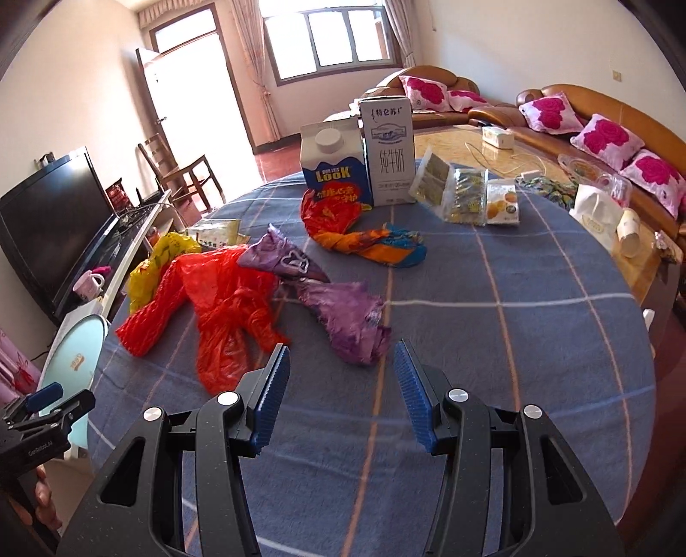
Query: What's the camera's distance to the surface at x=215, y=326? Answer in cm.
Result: 19.7 centimetres
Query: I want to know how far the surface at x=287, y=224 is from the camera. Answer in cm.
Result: 32.1 centimetres
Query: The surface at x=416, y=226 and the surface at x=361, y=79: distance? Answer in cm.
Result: 381.9 centimetres
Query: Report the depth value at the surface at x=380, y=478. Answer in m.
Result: 0.114 metres
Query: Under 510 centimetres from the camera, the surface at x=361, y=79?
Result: yep
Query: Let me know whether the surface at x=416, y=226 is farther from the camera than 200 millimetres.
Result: yep
